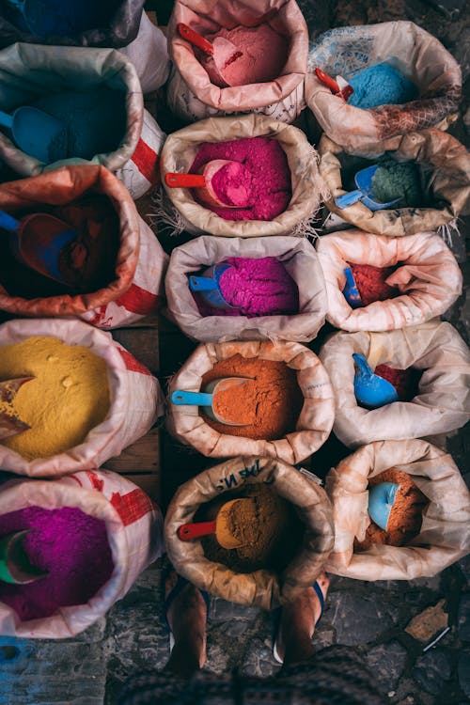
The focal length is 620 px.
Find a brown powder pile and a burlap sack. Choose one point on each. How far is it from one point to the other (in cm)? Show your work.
Brown powder pile: at (257, 398), depth ≈ 163.2 cm
Burlap sack: at (234, 445), depth ≈ 157.0 cm
Gap in the image plane ≈ 12.8 cm
Depth gap = 163.2 − 157.0 = 6.2 cm
Distance = √(gap in the image plane² + depth gap²) = √(12.8² + 6.2²) = 14.2 cm
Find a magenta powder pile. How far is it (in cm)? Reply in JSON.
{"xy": [250, 178], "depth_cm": 169.2}
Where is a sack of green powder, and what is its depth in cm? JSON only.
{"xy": [260, 578], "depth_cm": 150.9}
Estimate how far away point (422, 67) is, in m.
1.825
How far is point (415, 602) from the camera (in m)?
1.884
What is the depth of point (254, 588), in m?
1.489
